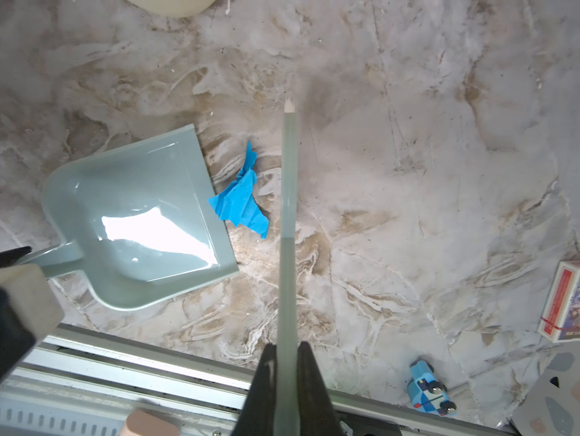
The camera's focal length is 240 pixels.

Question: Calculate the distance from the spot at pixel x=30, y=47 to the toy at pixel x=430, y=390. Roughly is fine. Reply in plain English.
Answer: approx 474 millimeters

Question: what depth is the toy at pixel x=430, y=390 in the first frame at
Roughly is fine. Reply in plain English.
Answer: The toy at pixel x=430, y=390 in the first frame sits about 280 millimeters away.

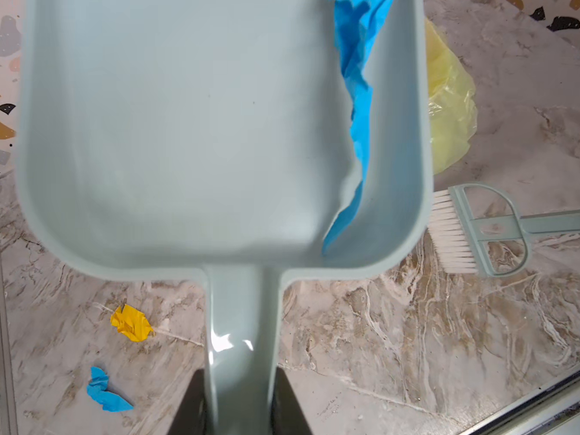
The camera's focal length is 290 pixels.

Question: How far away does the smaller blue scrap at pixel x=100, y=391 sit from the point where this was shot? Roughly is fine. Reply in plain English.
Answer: Estimated at 373 millimeters.

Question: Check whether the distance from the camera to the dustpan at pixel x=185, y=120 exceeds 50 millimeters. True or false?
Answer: true

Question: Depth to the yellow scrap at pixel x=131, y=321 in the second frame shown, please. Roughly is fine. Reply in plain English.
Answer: That's 416 millimeters.

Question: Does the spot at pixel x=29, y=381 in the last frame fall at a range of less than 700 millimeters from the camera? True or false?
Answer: true

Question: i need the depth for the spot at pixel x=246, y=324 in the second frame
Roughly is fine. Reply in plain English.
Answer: Maybe 80 millimeters.

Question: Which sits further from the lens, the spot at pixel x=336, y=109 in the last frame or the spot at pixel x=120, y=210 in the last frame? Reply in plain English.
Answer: It would be the spot at pixel x=336, y=109 in the last frame.

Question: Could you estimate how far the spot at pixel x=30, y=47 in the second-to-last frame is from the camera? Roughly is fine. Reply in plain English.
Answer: Roughly 178 millimeters.

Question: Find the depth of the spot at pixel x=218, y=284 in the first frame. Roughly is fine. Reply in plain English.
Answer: The camera is 246 millimeters from the spot at pixel x=218, y=284 in the first frame.

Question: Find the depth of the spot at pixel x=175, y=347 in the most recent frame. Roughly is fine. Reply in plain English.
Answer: 413 millimeters.

